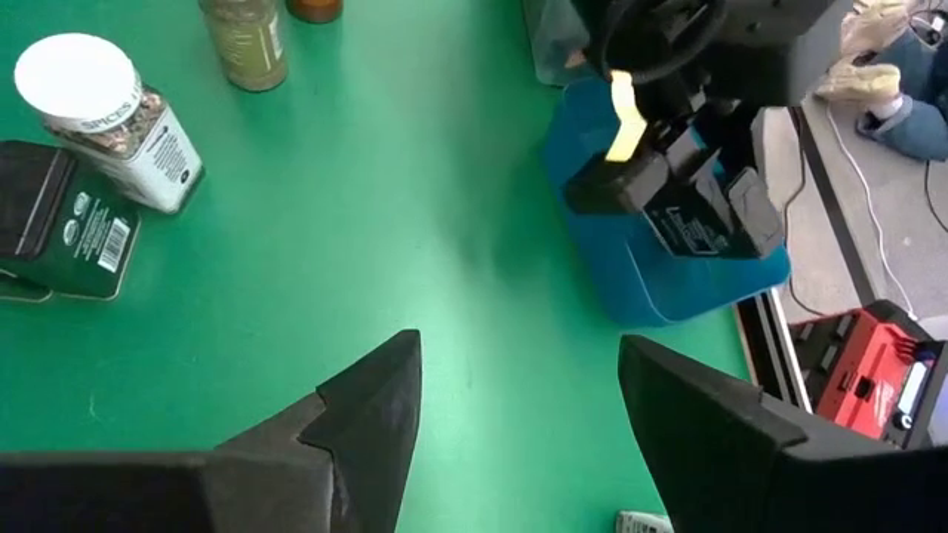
(1) Horizontally in the image, which side of the gripper is the dark lid on?
Solution: Left.
(2) Is the dark-lidded jar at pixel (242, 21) to the right of the dark lid or to the left of it, in the image?
Solution: Right.
(3) If the camera-carrying gripper advances 13cm, do the fingertips stop short of the point even with the dark-lidded jar?
Solution: Yes.
(4) To reach the dark-lidded jar in this image, which way should the dark lid go vertically?
Solution: Up.
